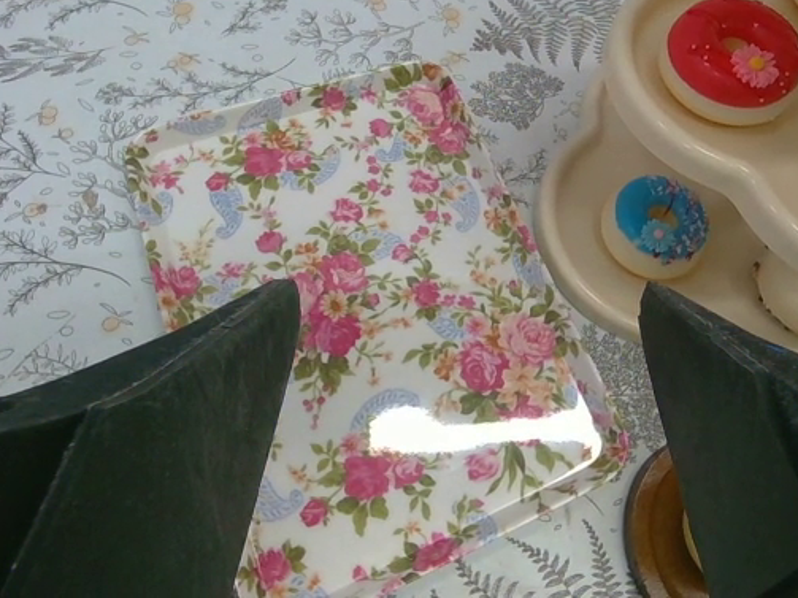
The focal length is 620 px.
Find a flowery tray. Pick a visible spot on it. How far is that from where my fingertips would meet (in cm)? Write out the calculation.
Where the fingertips would meet: at (470, 298), depth: about 14.9 cm
Flowery tray: at (448, 414), depth: about 34.8 cm
Forward = object depth - fingertip depth = 34.8 - 14.9 = 19.9 cm
Right of the fingertips: about -1.4 cm
Down from the fingertips: about 8.9 cm
Total distance = sqrt(forward^2 + right^2 + down^2) = sqrt(19.9^2 + (-1.4)^2 + 8.9^2) = 21.8 cm
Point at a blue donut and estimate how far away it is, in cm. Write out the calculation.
Pixel: (652, 197)
Opposite edges: (628, 184), (697, 253)
Size in pixels = sqrt((697 - 628)^2 + (253 - 184)^2) = 98 px
Physical size: about 6.1 cm
Depth = focal length * physical size / size in pixels = 620 * 6.1 / 98 = 38.6 cm
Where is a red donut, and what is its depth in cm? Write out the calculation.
Pixel: (754, 75)
Opposite edges: (676, 22), (797, 82)
Size in pixels = sqrt((797 - 676)^2 + (82 - 22)^2) = 135 px
Physical size: about 6.2 cm
Depth = focal length * physical size / size in pixels = 620 * 6.2 / 135 = 28.5 cm
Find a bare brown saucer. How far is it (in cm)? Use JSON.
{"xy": [663, 567], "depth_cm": 32.3}
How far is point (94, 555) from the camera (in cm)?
7.2
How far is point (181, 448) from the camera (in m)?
0.090
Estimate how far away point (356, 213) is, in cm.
39.2
